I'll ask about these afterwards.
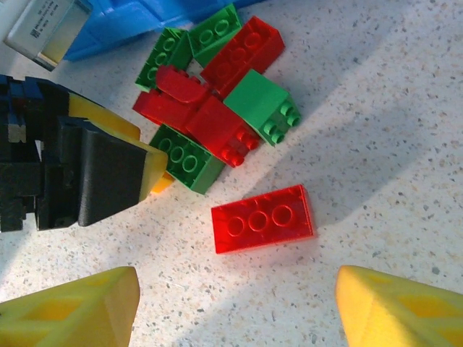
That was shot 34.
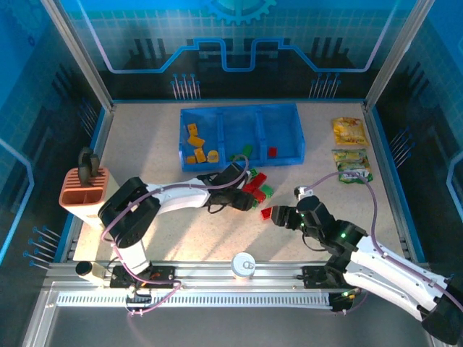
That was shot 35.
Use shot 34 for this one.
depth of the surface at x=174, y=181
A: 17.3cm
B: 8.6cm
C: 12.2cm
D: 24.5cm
D
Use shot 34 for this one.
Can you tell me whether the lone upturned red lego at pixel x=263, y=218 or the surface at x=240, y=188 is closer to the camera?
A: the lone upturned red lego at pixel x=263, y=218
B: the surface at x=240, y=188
A
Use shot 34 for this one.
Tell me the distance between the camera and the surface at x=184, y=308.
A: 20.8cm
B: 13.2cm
A
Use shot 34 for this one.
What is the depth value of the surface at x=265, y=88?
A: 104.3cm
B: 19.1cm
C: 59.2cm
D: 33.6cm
B
